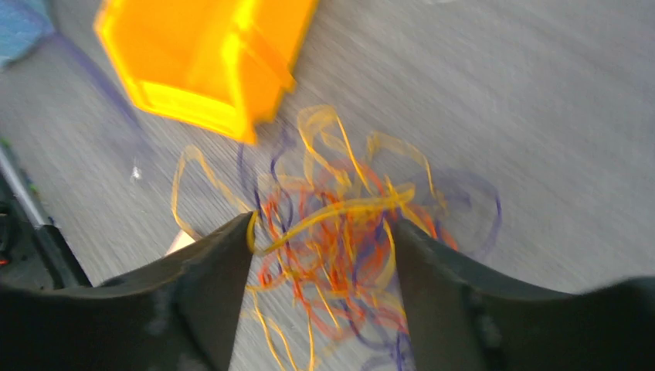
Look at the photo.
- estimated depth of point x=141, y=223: 0.295 m
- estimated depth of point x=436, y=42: 0.240 m
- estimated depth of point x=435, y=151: 0.229 m
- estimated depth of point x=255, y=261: 0.256 m
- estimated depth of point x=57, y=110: 0.350 m
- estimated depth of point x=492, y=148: 0.218 m
